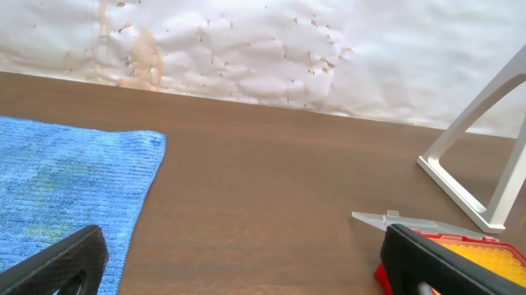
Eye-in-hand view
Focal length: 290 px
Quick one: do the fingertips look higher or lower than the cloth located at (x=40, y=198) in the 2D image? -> lower
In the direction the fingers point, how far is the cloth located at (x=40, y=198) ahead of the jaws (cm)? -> 16.2 cm
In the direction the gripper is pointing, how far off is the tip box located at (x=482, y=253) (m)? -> 0.136 m
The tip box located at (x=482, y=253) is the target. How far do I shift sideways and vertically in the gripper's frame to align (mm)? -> right: 224 mm, down: 144 mm
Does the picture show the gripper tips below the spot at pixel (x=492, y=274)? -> no
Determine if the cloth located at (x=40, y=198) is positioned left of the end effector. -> yes
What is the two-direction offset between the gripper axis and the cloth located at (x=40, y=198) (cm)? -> left: 22.6 cm, down: 12.4 cm
